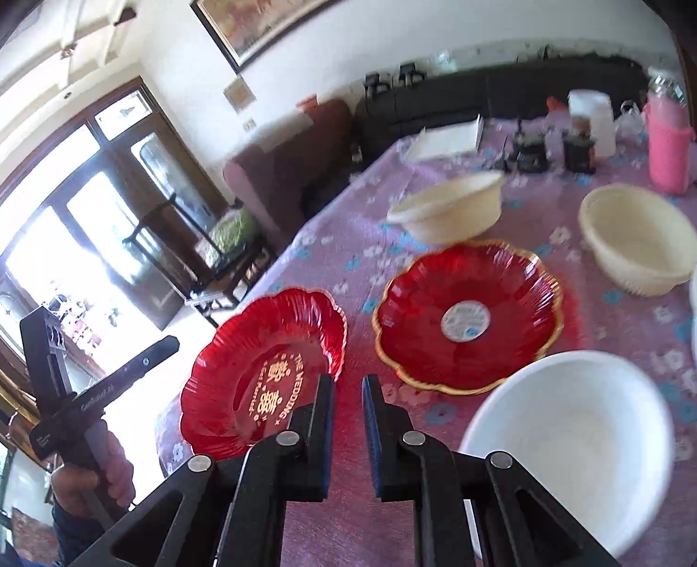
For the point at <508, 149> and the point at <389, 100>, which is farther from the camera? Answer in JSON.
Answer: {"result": "point at <389, 100>"}
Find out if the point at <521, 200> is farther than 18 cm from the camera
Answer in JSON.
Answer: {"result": true}
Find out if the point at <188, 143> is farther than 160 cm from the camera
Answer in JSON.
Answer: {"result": true}
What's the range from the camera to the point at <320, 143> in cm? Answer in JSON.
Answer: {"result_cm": 156.8}
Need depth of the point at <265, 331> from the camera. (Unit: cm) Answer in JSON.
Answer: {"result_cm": 33.2}
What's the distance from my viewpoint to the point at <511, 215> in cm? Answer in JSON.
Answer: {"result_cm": 31.0}
